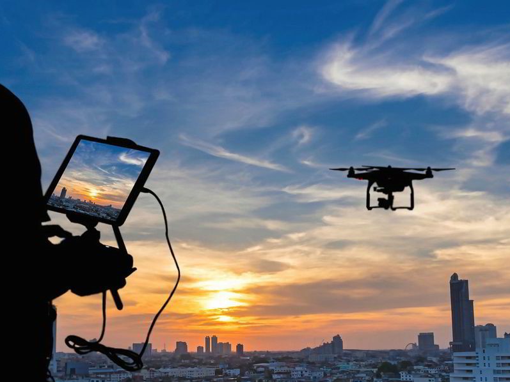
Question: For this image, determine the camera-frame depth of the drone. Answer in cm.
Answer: The depth is 416 cm.

